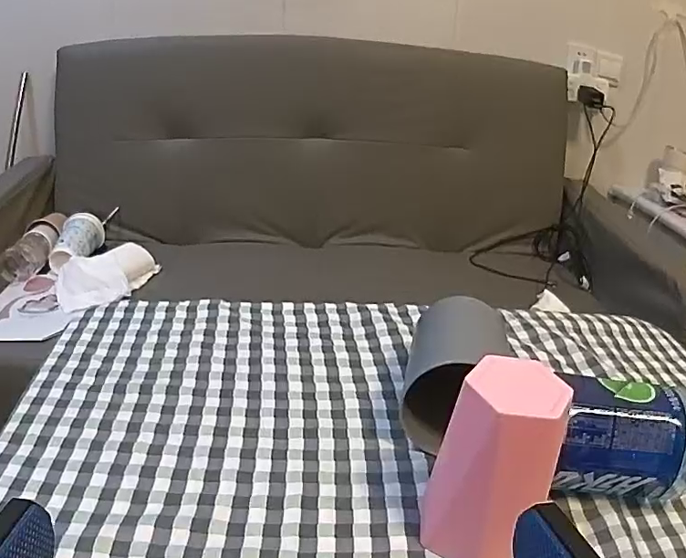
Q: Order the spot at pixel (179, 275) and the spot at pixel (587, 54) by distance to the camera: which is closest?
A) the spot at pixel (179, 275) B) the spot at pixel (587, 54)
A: A
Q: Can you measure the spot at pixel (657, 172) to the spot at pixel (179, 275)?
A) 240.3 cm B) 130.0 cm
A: B
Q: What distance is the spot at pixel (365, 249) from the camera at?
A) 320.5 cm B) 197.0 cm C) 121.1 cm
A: C
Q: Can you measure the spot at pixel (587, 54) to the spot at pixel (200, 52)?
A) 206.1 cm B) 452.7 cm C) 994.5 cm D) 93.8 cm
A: D
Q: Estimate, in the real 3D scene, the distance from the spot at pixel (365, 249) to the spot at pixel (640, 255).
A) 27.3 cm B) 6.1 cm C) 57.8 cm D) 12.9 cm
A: C
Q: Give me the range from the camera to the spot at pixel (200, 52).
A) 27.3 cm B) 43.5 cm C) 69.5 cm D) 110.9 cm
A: D
